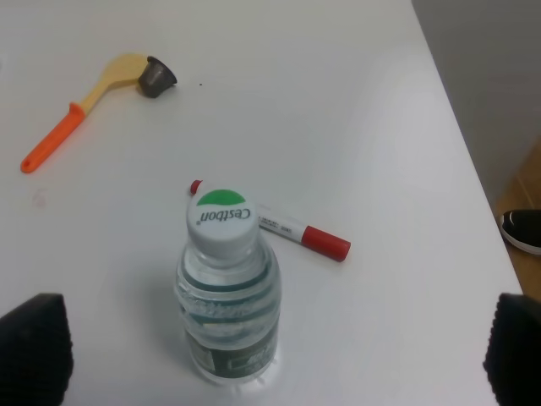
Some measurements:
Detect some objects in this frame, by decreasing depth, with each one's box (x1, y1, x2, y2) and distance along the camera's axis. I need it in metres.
spoon with orange handle: [20, 54, 147, 173], 0.518 m
small dark gray cup: [138, 56, 177, 98], 0.501 m
red and white marker: [190, 180, 351, 261], 0.411 m
clear plastic water bottle: [175, 189, 281, 383], 0.249 m

